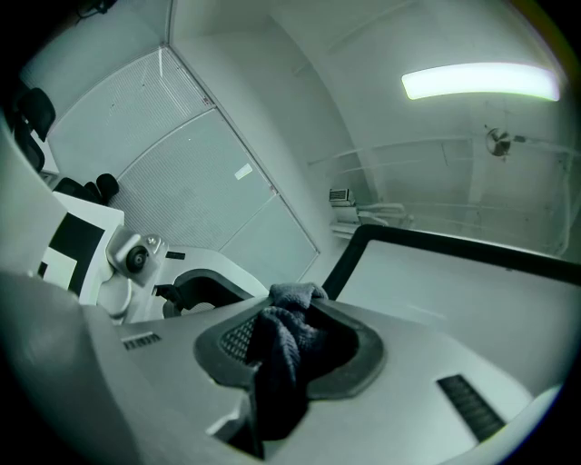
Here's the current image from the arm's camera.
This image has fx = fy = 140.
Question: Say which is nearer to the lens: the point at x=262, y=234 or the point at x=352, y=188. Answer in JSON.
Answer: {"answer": "point at x=262, y=234"}

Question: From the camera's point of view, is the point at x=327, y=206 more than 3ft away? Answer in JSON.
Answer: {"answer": true}

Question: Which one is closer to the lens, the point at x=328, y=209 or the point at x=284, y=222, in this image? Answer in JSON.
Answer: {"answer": "point at x=284, y=222"}

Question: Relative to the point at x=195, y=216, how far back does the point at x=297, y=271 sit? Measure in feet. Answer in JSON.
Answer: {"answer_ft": 2.6}

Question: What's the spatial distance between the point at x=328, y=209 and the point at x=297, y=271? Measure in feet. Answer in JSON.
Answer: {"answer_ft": 3.4}

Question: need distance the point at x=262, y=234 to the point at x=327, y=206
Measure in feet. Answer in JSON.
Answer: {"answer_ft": 3.6}

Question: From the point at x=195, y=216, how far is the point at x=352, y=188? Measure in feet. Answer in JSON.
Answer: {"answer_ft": 7.7}

